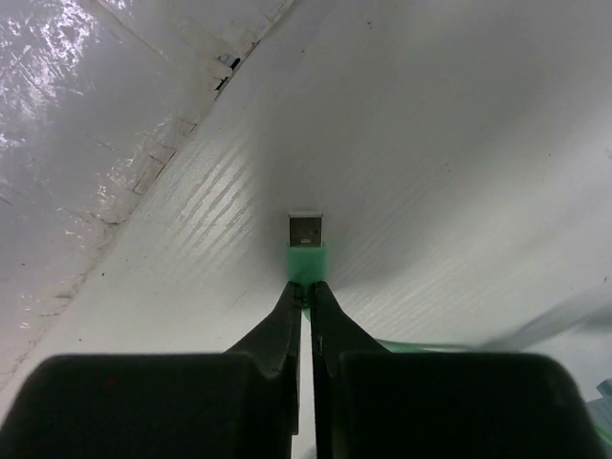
Input: i need the depth for the point at 95,275
In inches, please. Leave out the unit.
Output: 5.5
Input: How far from the camera would you say the point at 557,24 is? In inches, please. Leave out the unit.
Output: 3.9
Input: What's the camera's distance to the point at 31,321? In inches, please. Leave out the unit.
Output: 5.7
Input: Seen from the camera, which is farther off, the point at 200,126 or the point at 297,291?
Output: point at 297,291
Input: How far into the scene is the point at 523,276, counting from the camera? In inches, please. Leave out the unit.
Output: 5.8
Input: Range to the point at 33,20? In inches, please. Leave out the unit.
Output: 3.7
